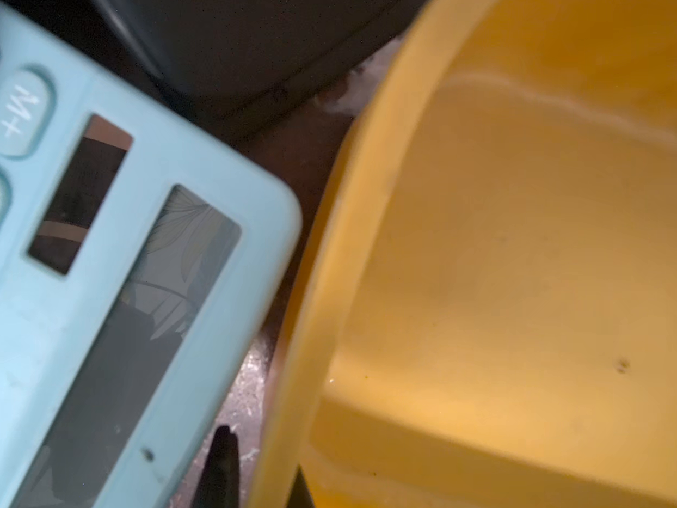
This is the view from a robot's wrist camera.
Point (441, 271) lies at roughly 12 cm from the camera.
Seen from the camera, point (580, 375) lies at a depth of 14 cm.
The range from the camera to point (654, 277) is 14 cm.
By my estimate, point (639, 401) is 15 cm from the camera.
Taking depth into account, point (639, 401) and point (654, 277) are 4 cm apart.
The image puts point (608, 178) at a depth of 13 cm.
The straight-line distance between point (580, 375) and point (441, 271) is 6 cm.
